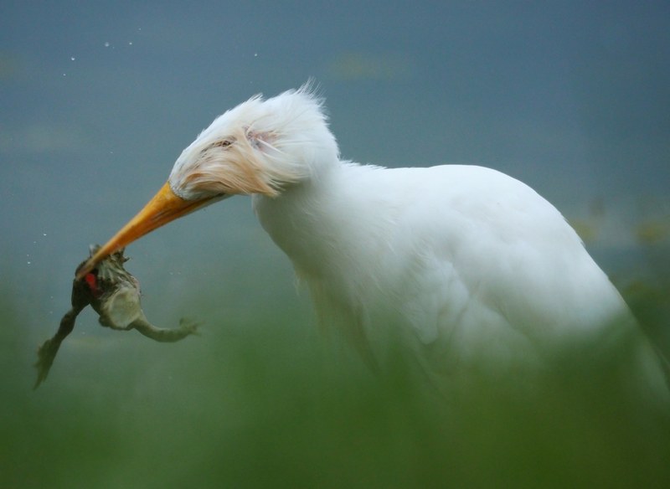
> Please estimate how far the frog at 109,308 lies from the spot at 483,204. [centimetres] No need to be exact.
20
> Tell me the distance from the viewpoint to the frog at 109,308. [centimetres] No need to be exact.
54
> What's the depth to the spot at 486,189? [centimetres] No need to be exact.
62
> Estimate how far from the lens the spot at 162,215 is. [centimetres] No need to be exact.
60
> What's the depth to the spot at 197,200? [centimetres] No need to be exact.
60
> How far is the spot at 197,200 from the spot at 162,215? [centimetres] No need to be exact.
2
